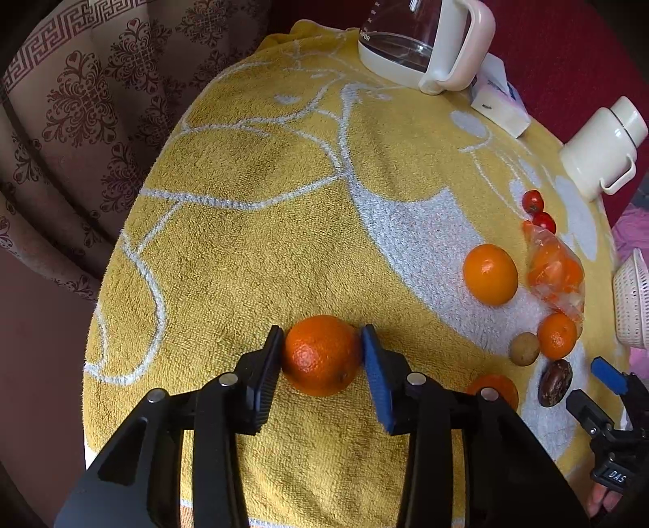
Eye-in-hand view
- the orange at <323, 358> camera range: 10 centimetres
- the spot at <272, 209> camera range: 16 centimetres
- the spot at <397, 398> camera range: 7 centimetres
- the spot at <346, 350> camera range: 10 centimetres
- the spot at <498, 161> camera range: 21 centimetres
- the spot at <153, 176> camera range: 15 centimetres
